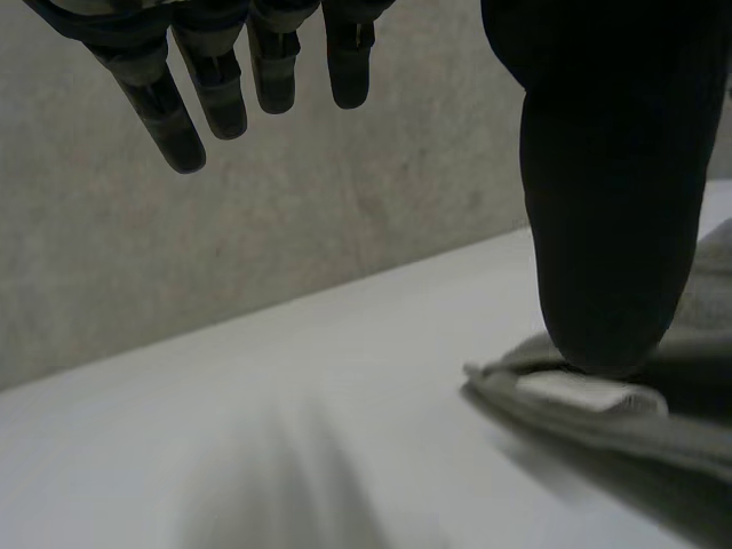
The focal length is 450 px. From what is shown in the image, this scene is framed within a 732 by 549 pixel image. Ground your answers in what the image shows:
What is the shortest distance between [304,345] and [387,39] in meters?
0.476

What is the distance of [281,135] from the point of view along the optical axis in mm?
641

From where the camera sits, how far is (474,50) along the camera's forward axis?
28.05 inches

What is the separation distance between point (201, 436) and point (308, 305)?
1.000ft

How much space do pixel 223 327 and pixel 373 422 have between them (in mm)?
375

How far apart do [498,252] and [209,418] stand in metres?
0.464

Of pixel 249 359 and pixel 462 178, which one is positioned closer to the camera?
pixel 249 359

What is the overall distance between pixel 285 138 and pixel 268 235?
140mm

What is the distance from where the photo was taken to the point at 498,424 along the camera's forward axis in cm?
27.5

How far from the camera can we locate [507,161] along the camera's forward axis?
2.516 ft

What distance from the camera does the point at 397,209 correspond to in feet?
2.349

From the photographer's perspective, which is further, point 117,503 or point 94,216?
point 94,216

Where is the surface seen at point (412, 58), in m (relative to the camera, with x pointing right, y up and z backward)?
(0.069, 0.335, -0.682)

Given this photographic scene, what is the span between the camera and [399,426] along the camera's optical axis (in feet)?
0.983

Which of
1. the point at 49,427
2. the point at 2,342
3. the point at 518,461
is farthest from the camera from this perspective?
the point at 2,342

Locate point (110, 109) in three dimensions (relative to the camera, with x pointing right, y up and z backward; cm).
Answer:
(-32.8, 21.6, -56.9)

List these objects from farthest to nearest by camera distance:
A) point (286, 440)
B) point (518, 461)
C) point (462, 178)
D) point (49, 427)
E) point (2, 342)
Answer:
point (462, 178) → point (2, 342) → point (49, 427) → point (286, 440) → point (518, 461)

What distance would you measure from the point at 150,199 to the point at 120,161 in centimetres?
5.8

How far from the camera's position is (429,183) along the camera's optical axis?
72.7 centimetres

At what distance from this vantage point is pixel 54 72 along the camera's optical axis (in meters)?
0.545

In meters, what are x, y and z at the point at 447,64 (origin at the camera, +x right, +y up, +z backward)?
(0.127, 0.336, -0.702)

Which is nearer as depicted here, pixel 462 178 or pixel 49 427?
pixel 49 427

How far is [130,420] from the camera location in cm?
40.3
